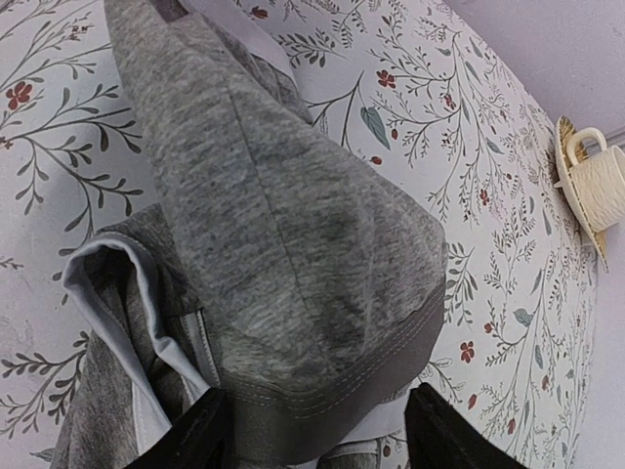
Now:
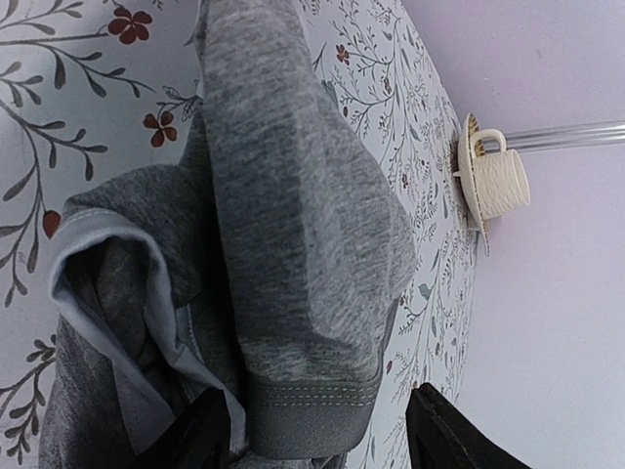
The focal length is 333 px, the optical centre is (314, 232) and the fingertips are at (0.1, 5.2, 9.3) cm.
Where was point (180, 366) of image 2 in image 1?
[164, 358]
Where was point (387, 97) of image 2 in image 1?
[450, 113]
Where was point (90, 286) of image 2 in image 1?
[116, 294]
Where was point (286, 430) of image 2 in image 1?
[254, 431]
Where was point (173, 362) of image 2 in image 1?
[158, 353]
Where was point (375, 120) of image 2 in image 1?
[436, 138]
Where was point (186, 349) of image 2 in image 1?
[171, 343]
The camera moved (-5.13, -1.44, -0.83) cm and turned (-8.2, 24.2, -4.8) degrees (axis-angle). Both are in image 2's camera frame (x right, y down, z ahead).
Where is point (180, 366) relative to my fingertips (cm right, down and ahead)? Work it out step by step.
In image 1: (164, 358)
Lens distortion: significant, but it mostly cancels in the depth
Corrected for the turn = (164, 358) rotated by (8.2, -24.2, 4.8) degrees = (-59, 317)
Parallax in x = -59 − 180 = -239 px
Pixels from centre = -59 − 314 = -373 px
Depth = (focal length × move right − pixels from centre × move ahead) ÷ parallax = (333 × (-5.13) − (-373) × (-0.83)) ÷ (-239) = (-1708.29 − 309.59) ÷ (-239) = -2017.88 ÷ (-239) = 8.4 cm
Right of the camera ≈ -3.8 cm
Down from the camera ≈ 3.8 cm
Offset = (right, down, depth) − fingertips = (-3.8, 3.8, 8.4) − (0.1, 5.2, 9.3) = (-3.9, -1.4, -0.9) cm
Between the fingers? maybe
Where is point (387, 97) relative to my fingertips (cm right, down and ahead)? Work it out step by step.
In image 1: (450, 113)
Lens distortion: too large to triangulate
Estimated depth ≈ 28.0 cm
Right of the camera ≈ 6.6 cm
Down from the camera ≈ -12.2 cm
Offset = (right, down, depth) − fingertips = (6.6, -12.2, 28.0) − (0.1, 5.2, 9.3) = (6.5, -17.4, 18.7) cm
Between the fingers? no
